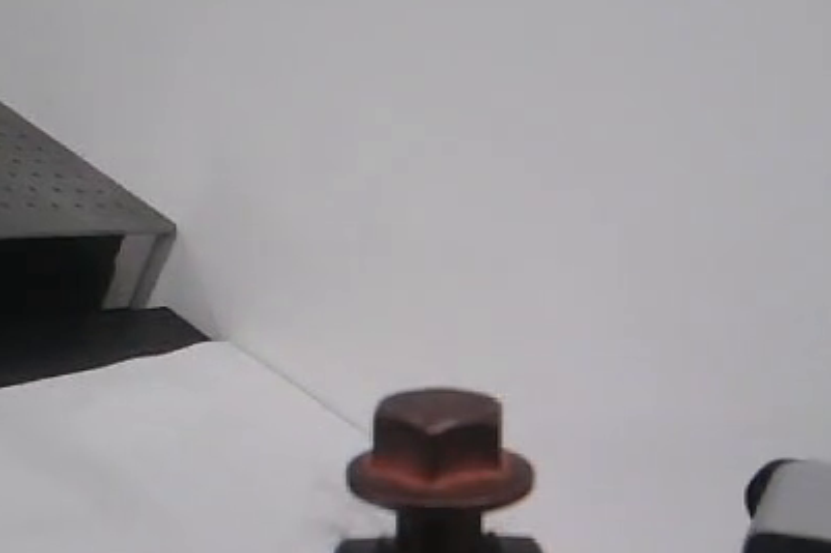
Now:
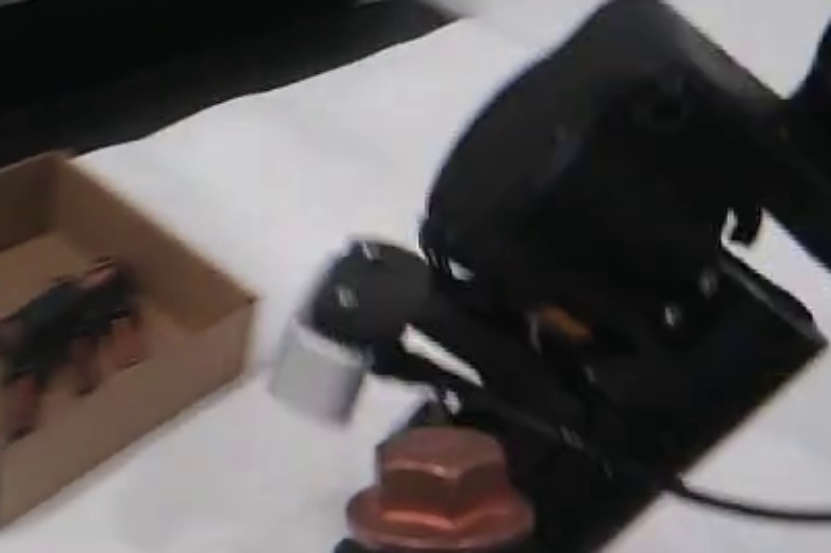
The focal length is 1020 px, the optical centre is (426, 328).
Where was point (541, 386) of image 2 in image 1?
out of view
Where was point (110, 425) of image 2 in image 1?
out of view
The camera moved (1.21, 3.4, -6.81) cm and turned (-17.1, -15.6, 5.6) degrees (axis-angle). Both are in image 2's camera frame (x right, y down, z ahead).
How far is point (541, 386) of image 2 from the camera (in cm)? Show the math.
Same point in image 1: out of view, so can't triangulate
Depth ≈ 29.3 cm
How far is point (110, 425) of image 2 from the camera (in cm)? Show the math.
Same point in image 1: out of view, so can't triangulate
Depth ≈ 45.9 cm
